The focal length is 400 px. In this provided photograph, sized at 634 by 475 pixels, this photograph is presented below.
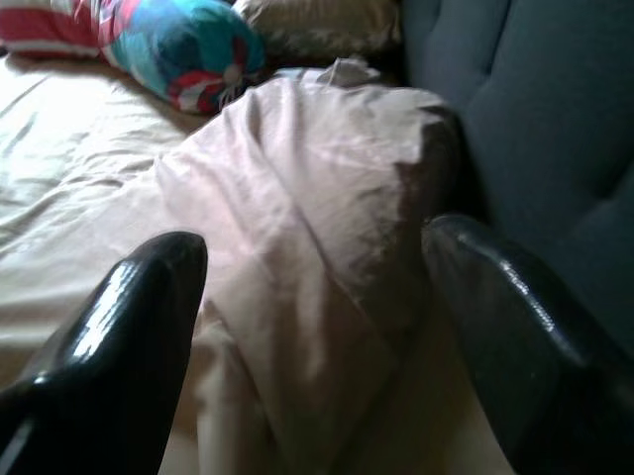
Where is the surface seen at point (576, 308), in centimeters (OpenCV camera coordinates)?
(4.1, 1.1, 6.2)

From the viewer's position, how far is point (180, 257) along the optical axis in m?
0.083

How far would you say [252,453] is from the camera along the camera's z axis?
223 mm

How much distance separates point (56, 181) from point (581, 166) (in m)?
0.754

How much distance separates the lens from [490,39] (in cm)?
48.2

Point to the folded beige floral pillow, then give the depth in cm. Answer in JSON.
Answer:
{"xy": [297, 217], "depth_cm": 32.9}

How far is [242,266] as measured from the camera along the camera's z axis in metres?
0.281

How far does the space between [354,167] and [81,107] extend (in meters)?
0.721

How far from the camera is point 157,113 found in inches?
32.53

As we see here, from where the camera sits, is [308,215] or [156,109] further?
[156,109]

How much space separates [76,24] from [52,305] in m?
0.918

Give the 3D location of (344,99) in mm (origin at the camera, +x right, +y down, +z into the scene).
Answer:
(41, -200, 578)

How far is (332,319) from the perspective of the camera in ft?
0.909

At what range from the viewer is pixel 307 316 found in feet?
0.888

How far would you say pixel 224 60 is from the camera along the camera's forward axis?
2.383ft

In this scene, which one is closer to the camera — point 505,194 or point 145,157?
point 505,194

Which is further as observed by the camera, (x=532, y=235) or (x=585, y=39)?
(x=532, y=235)

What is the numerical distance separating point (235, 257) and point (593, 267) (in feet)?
0.950
